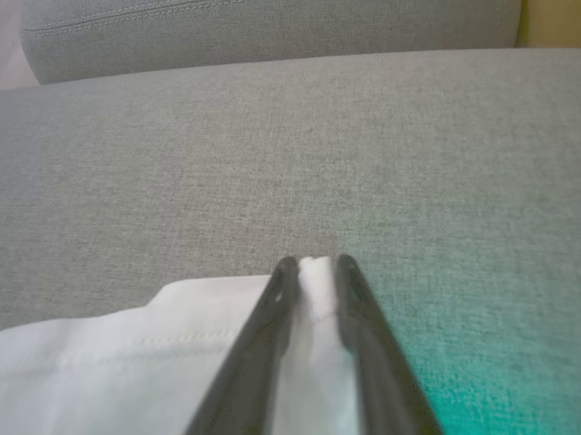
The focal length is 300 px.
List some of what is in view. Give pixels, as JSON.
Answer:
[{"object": "white sleeve", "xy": [106, 350]}]

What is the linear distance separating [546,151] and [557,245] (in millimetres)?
37

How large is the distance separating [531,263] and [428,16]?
265mm

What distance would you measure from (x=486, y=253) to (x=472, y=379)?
0.037 metres

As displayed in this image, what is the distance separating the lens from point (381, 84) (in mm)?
144

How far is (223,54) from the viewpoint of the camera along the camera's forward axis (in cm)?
31.4

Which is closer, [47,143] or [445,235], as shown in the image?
[445,235]

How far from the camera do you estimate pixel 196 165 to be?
13.6 centimetres

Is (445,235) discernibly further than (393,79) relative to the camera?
No

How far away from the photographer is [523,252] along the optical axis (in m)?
0.082

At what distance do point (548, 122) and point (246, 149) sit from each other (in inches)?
4.76

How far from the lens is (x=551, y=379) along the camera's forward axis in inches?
2.69

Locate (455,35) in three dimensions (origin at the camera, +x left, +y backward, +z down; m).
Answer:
(-0.147, -0.263, -0.163)

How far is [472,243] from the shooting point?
8.7cm

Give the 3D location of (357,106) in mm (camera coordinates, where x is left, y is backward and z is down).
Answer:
(-30, -135, -49)

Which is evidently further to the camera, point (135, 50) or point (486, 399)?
point (135, 50)

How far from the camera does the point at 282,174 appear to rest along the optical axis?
12.2 cm

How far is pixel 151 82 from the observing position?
0.641 feet
